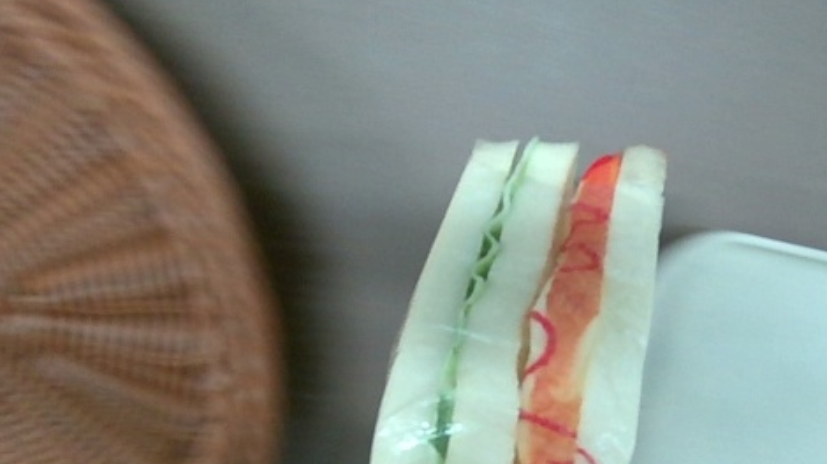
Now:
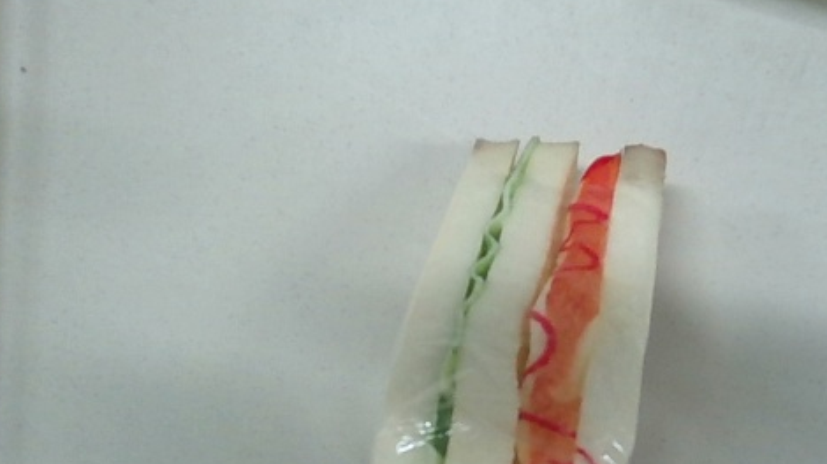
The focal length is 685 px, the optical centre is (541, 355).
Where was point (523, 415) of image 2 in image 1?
moved
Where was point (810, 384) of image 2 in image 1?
out of view
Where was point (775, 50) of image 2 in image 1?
out of view
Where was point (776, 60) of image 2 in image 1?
out of view
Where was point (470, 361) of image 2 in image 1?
moved
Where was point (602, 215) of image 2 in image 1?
moved
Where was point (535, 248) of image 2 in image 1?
moved
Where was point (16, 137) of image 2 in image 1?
hidden
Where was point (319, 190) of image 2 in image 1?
out of view
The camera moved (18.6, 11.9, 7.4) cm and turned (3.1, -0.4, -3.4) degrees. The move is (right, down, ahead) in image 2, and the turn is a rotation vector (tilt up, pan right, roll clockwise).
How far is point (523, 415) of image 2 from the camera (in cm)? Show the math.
Match in image 1: it moved, so can't triangulate
Depth by eye ≈ 12.9 cm
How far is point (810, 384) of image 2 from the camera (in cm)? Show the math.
Match in image 1: out of view, so can't triangulate
Depth by eye ≈ 21.1 cm
